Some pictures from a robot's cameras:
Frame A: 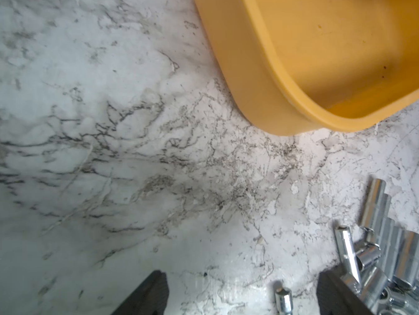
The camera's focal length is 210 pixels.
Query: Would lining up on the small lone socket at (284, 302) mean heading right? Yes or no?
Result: Yes
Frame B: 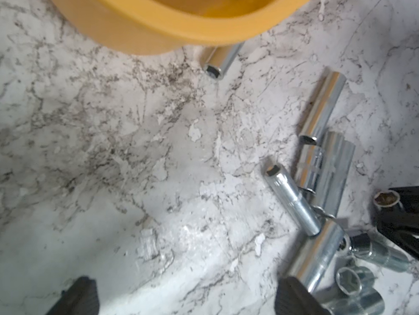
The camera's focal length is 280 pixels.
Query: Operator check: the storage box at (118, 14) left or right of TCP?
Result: left
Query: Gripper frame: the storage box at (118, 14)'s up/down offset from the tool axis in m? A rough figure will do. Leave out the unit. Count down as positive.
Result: -0.08
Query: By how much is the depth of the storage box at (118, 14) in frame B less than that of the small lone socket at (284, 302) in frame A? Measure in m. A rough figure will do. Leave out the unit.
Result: 0.08
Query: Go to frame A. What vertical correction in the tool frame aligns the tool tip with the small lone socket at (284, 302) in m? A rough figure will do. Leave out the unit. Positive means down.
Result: 0.05
